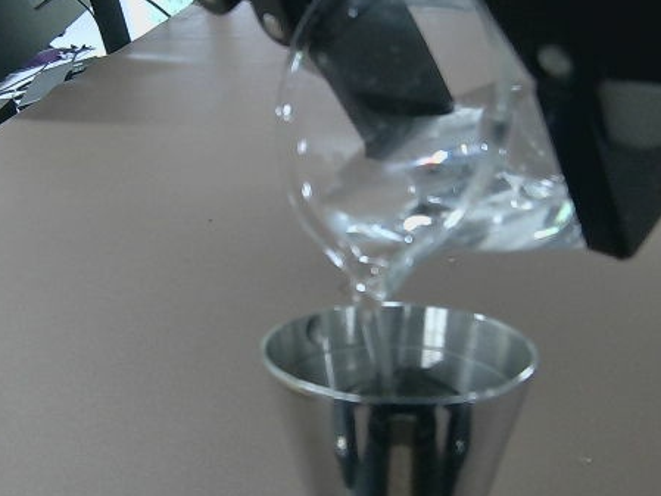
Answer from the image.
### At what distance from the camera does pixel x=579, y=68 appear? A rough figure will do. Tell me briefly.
Maybe 83 mm.

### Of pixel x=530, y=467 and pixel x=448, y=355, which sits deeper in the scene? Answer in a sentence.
Pixel x=530, y=467 is the more distant one.

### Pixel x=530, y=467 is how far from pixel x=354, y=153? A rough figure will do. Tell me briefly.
Roughly 242 mm in a straight line.

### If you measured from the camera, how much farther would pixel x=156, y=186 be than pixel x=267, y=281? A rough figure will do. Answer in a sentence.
I'd say 141 mm.

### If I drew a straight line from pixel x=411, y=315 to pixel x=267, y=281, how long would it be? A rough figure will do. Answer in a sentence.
It's about 342 mm.

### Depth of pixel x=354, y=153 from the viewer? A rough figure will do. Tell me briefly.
Looks like 126 mm.

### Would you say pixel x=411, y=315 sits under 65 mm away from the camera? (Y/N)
N

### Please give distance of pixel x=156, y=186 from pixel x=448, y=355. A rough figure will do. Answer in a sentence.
It comes to 518 mm.

